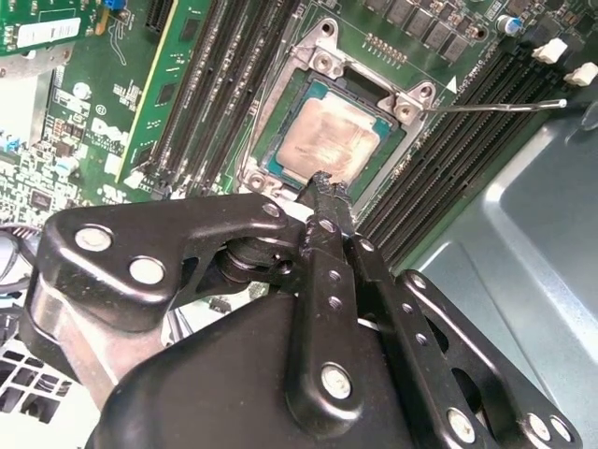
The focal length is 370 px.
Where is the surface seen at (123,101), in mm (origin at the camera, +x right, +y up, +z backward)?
(-88, 61, -186)

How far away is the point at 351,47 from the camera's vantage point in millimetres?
170

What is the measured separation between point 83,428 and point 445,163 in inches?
10.32

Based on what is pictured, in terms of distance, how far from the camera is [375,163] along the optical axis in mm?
200

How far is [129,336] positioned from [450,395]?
6.1 cm

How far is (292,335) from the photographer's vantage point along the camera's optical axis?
74mm

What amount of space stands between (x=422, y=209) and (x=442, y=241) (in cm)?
2.7

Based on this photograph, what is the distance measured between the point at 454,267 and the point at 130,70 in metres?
0.197

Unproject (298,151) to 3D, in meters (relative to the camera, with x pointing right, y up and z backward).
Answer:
(0.001, 0.037, -0.190)

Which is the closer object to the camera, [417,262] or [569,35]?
[569,35]

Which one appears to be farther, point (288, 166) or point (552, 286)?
point (288, 166)

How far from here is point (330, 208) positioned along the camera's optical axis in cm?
14.2

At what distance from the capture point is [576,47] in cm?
16.0

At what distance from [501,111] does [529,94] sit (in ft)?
0.045

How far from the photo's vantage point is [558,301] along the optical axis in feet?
0.478

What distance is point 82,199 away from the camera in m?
0.219

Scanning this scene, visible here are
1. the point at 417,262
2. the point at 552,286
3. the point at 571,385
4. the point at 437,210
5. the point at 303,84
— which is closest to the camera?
the point at 571,385

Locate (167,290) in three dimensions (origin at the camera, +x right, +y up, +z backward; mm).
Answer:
(-24, -12, -68)

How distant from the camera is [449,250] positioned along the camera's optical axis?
0.215 meters

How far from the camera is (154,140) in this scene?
0.185 m

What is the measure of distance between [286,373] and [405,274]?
0.067 metres

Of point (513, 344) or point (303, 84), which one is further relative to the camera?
point (303, 84)

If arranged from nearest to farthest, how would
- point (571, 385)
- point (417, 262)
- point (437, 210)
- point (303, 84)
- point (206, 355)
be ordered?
1. point (206, 355)
2. point (571, 385)
3. point (303, 84)
4. point (437, 210)
5. point (417, 262)
